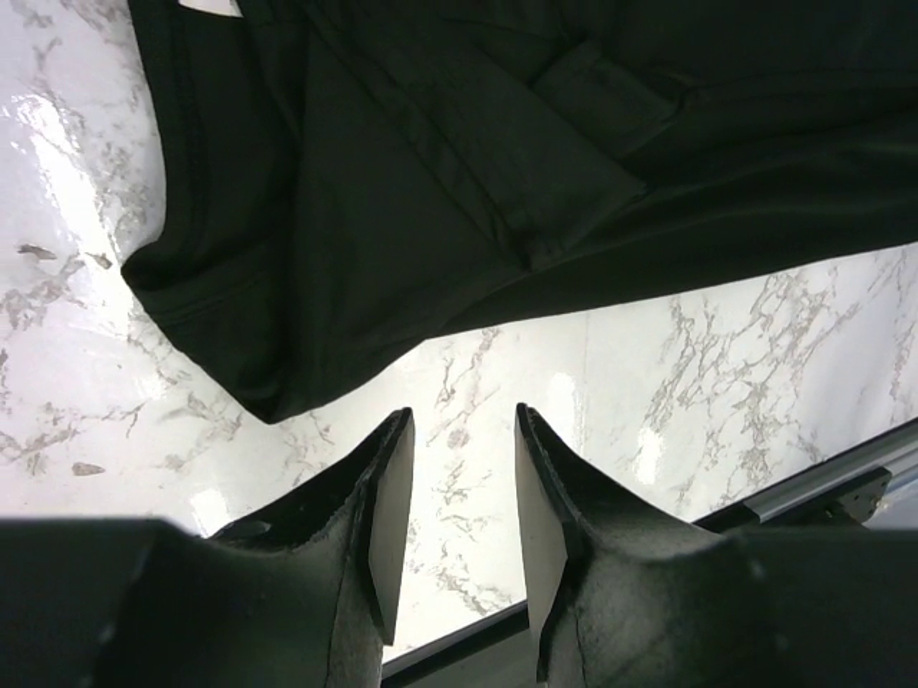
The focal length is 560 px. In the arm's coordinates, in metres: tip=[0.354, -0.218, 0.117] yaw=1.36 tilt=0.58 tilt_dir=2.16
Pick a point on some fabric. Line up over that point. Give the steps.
Fabric: at (396, 172)
Spot straight below the gripper: (367, 296)
Gap right in the image: about 0.017 m
Gap up in the image: about 0.047 m
Image right, in the arm's axes = (cos(yaw), sin(yaw)) = (cos(1.36), sin(1.36)) = (0.209, 0.978)
Image up, in the arm's axes = (-sin(yaw), cos(yaw)) = (-0.978, 0.209)
Move = gap right * image right + gap up * image up = 0.017 * (0.209, 0.978) + 0.047 * (-0.978, 0.209) = (-0.042, 0.026) m
New position = tip + move = (0.354, -0.218) + (-0.042, 0.026) = (0.312, -0.192) m
Length of the move = sqrt((-0.042)^2 + 0.026^2) = 0.049 m
Lined up to begin with (within 0.02 m)? 0.049 >= 0.02, so no
